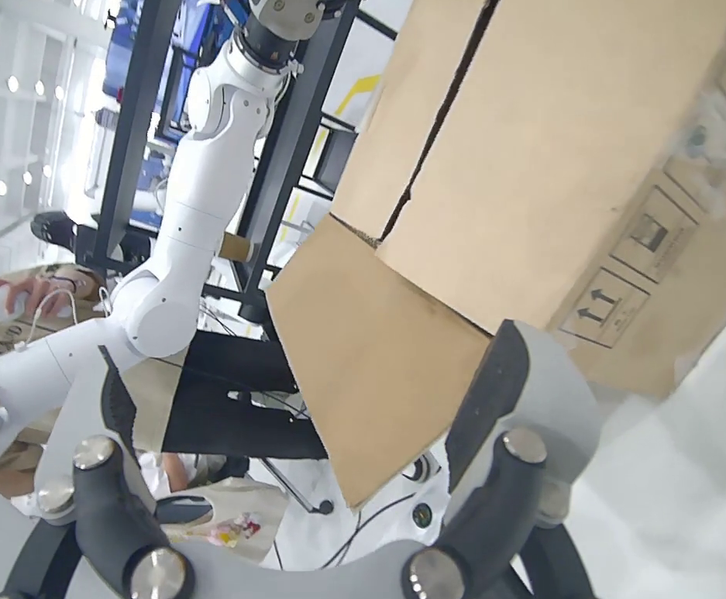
> Can you tell how far point (547, 233) is from the camera?
approx. 0.187 metres
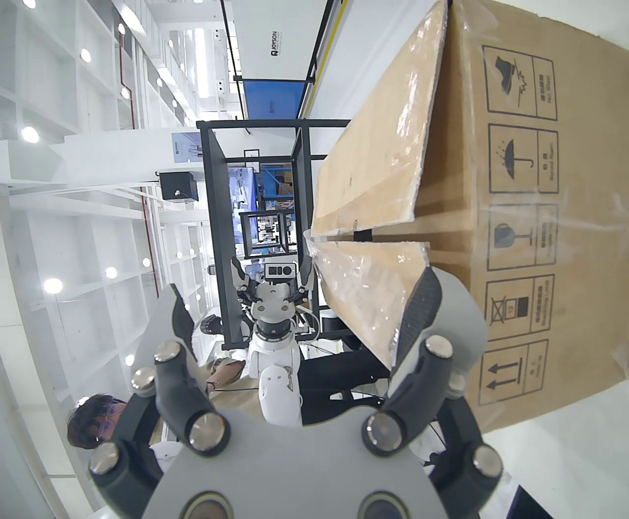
> Can you tell how far point (130, 16) is from the camera?
approx. 3.446 metres
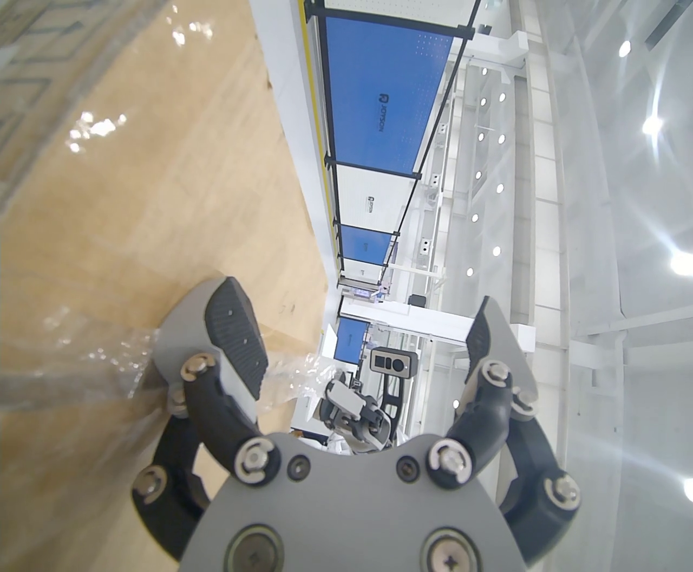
> Can you tell how far point (113, 421) is from the camera?
approx. 0.069 metres
